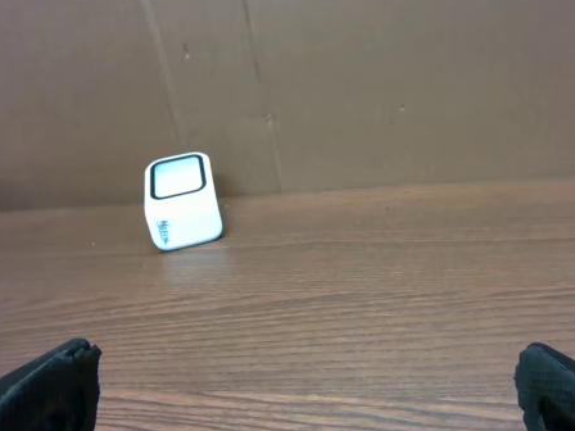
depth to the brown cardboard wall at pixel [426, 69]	52.9 centimeters.
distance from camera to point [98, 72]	64.3 centimeters.
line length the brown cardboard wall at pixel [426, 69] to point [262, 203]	29.8 centimeters.
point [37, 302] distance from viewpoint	49.3 centimeters.
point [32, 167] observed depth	76.3 centimeters.
